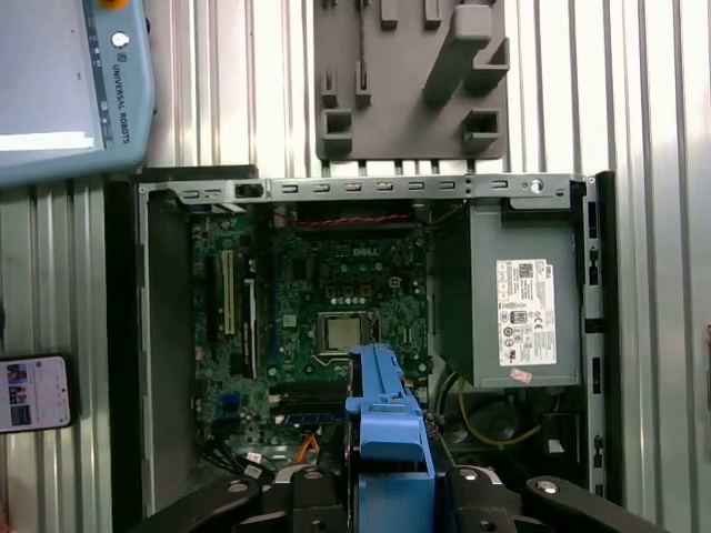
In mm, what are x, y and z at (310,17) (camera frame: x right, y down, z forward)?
(-47, -279, 476)

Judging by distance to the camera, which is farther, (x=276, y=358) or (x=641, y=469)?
(x=641, y=469)

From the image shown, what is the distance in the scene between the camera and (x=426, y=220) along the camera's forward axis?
461mm

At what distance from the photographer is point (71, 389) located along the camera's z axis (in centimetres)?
45.9

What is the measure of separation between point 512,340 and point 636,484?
317 mm

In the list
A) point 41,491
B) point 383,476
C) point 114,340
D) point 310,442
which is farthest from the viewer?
point 41,491

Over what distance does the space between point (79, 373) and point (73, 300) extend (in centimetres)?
7.9

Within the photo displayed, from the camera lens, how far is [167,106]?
472 mm

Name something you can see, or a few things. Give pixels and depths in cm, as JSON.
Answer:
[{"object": "grey power supply box", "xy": [523, 311], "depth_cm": 32.2}, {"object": "phone", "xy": [33, 392], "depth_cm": 45.7}, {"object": "teach pendant", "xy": [67, 89], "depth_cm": 44.0}]

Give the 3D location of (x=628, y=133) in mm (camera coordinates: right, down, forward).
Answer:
(305, -154, 484)

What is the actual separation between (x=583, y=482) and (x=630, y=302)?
246 millimetres

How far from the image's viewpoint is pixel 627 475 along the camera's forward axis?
0.484 metres

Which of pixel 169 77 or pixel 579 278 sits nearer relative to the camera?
pixel 579 278

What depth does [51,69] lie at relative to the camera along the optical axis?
44.0 cm

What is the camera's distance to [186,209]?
334mm

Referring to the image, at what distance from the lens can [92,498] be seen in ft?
1.546

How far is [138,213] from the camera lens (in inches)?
12.04

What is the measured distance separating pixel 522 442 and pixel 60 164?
1.806ft
